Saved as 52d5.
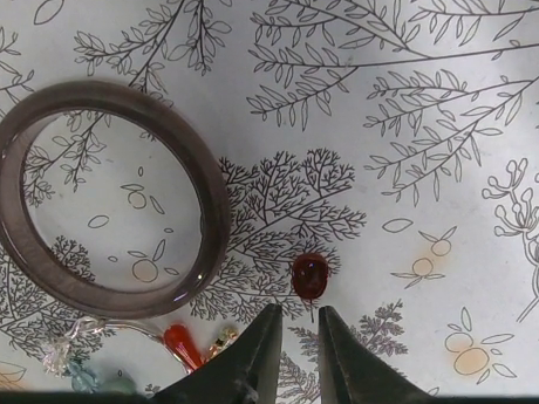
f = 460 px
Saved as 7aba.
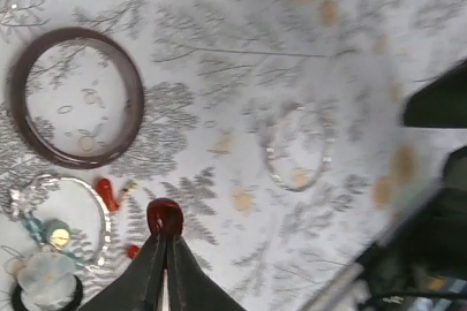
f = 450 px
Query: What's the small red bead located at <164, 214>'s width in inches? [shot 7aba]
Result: 0.4
